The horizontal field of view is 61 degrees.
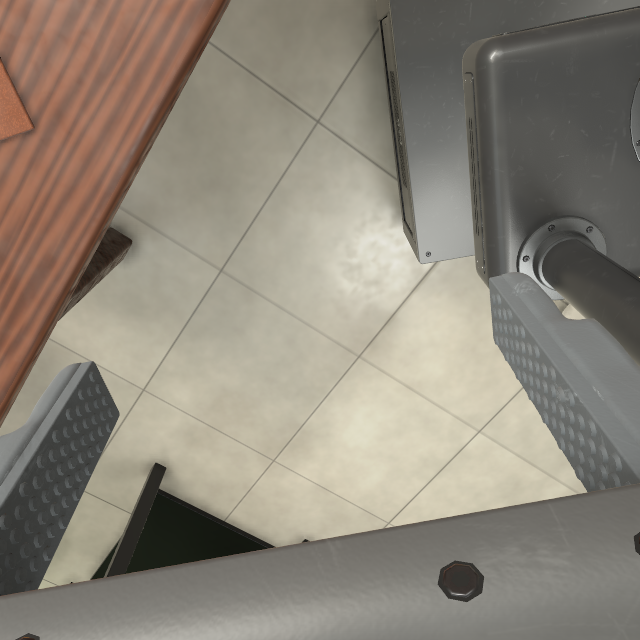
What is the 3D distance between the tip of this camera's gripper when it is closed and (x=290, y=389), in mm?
1449

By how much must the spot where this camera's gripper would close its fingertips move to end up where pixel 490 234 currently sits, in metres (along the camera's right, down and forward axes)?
(0.183, -0.096, 0.408)

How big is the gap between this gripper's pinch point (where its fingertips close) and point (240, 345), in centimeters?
139.3

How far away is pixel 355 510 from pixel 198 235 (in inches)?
39.91

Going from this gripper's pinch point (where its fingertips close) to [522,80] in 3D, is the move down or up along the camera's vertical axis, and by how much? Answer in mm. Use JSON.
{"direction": "up", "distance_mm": 225}

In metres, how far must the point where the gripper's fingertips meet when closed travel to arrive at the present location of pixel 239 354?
1.41

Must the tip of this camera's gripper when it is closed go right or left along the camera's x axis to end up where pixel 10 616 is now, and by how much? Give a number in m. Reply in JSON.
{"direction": "left", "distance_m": 0.031}

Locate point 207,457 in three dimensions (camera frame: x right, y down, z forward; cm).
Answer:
(-34.9, 42.6, 169.2)

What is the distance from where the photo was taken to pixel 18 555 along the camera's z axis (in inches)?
4.26

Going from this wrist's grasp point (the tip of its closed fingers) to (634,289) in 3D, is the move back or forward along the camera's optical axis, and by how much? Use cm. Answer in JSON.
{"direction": "forward", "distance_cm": 26.1}

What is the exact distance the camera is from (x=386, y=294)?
146.2cm

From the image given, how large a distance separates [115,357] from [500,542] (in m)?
1.60

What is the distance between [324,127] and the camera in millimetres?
1287

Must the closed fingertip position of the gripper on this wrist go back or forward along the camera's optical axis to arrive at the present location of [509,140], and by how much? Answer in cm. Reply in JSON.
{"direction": "forward", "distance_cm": 36.0}

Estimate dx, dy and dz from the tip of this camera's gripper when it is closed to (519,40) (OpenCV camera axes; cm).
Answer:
(18.4, -25.6, 33.0)

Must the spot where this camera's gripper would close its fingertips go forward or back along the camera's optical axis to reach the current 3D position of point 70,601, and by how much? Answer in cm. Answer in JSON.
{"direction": "back", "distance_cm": 8.7}

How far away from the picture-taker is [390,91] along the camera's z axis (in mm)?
1156

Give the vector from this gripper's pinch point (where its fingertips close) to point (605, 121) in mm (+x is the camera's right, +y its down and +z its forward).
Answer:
(273, -193, 353)

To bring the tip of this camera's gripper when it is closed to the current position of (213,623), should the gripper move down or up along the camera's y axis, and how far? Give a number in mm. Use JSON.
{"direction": "down", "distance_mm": 25}

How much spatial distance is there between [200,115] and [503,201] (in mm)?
942
